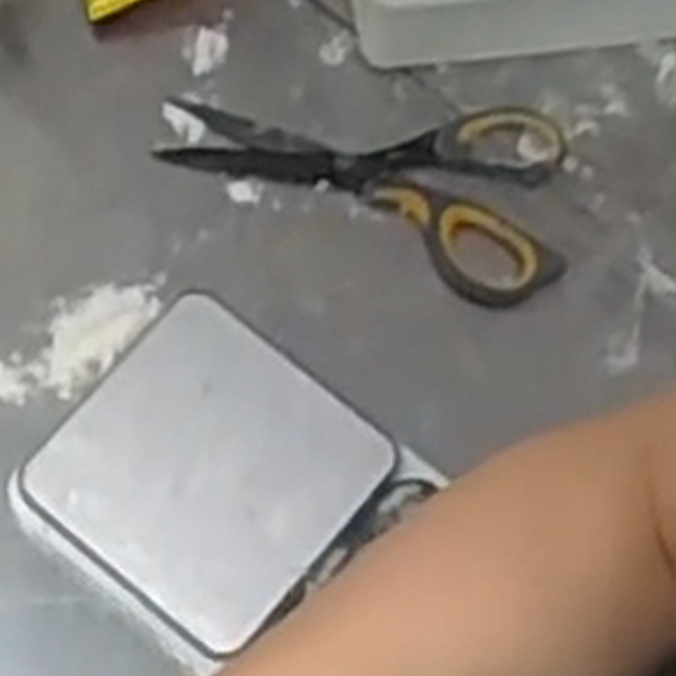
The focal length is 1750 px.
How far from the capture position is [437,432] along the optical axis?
0.80 m

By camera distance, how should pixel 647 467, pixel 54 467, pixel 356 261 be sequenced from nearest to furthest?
1. pixel 647 467
2. pixel 54 467
3. pixel 356 261

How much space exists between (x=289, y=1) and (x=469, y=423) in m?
0.23

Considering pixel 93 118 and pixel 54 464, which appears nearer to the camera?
pixel 54 464

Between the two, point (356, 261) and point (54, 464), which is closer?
point (54, 464)

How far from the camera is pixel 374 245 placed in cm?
82.3

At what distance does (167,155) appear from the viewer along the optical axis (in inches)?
32.51

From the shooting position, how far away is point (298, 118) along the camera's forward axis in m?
0.84

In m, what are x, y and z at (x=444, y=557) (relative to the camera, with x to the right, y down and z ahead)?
(0.029, 0.059, 0.476)

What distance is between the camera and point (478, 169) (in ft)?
2.74

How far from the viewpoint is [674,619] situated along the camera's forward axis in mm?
493

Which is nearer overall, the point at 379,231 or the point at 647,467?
the point at 647,467

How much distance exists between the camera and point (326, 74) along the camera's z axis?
33.51 inches

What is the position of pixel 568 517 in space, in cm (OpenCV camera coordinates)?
(6.4, 5.0, 48.9)

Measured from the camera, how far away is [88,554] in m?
0.73

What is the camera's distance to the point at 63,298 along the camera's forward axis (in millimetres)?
799

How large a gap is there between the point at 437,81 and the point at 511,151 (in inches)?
2.00

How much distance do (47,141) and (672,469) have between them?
43.6 cm

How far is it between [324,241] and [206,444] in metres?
0.12

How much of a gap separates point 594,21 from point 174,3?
0.671ft

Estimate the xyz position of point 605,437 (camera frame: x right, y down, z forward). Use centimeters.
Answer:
(7.5, 2.8, 49.9)

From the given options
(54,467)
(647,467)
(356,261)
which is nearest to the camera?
(647,467)

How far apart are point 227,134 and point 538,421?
19.9 cm
